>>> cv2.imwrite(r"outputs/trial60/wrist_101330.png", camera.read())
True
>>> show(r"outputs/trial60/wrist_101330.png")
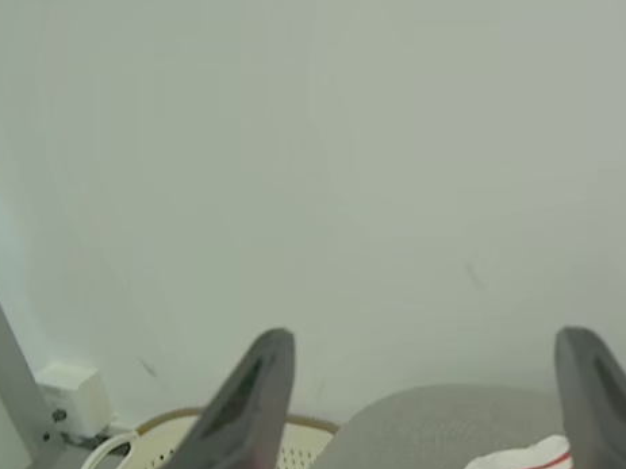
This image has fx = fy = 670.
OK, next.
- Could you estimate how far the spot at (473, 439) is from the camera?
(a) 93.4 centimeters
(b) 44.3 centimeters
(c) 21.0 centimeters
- (b) 44.3 centimeters
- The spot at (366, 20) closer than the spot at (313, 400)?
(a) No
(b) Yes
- (b) Yes
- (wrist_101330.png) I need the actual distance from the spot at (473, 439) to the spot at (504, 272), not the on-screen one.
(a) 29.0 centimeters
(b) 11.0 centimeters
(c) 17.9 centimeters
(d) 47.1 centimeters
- (c) 17.9 centimeters
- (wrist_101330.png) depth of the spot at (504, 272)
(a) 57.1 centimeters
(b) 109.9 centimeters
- (a) 57.1 centimeters
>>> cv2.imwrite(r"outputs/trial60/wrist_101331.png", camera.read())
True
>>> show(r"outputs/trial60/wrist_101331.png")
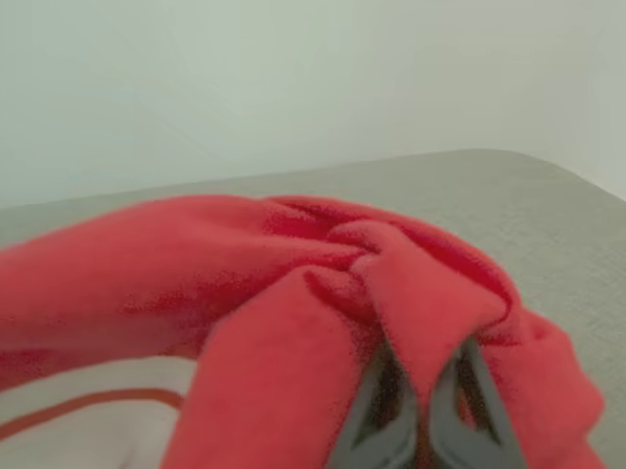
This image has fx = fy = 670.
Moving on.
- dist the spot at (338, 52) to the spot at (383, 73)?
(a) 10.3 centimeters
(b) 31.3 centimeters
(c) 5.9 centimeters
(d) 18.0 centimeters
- (c) 5.9 centimeters
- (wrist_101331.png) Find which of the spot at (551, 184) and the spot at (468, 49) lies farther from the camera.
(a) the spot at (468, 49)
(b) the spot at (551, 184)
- (a) the spot at (468, 49)
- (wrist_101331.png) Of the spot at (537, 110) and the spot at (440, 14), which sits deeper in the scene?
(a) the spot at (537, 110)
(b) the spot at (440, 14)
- (a) the spot at (537, 110)
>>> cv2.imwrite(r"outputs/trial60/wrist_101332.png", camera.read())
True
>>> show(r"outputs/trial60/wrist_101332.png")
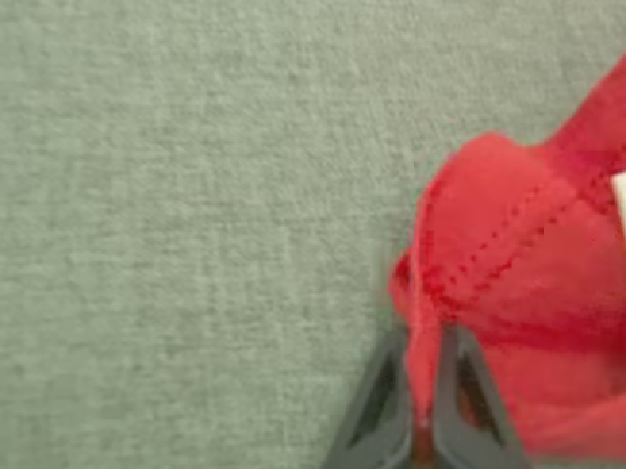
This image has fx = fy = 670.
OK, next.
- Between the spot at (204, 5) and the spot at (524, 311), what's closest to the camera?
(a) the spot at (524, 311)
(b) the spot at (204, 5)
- (a) the spot at (524, 311)
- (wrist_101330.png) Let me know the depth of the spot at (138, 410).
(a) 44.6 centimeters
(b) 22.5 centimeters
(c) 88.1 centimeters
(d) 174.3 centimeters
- (c) 88.1 centimeters
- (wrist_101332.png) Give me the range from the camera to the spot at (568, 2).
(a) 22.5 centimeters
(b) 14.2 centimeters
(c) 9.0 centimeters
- (b) 14.2 centimeters
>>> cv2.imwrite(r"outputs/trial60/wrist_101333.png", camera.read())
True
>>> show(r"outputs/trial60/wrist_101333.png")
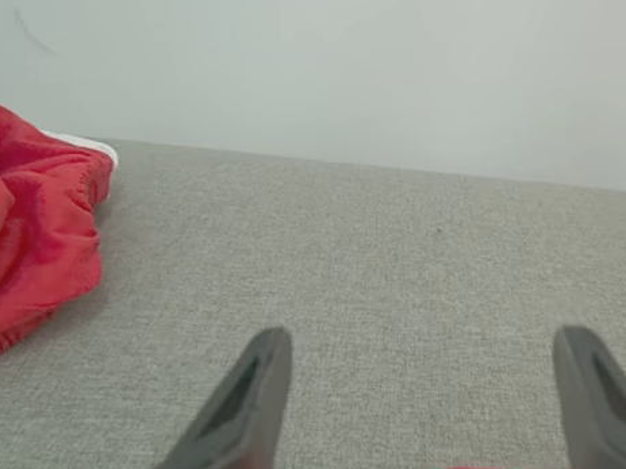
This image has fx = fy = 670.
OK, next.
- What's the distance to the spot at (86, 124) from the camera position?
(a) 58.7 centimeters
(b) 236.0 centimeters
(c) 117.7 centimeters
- (a) 58.7 centimeters
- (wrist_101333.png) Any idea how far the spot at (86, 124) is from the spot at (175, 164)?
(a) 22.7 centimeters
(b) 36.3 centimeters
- (a) 22.7 centimeters
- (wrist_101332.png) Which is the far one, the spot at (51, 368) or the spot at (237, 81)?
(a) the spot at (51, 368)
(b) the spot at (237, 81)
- (b) the spot at (237, 81)
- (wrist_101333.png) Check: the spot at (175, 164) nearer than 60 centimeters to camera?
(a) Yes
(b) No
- (a) Yes
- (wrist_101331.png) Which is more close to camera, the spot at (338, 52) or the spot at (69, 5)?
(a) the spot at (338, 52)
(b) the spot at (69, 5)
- (b) the spot at (69, 5)
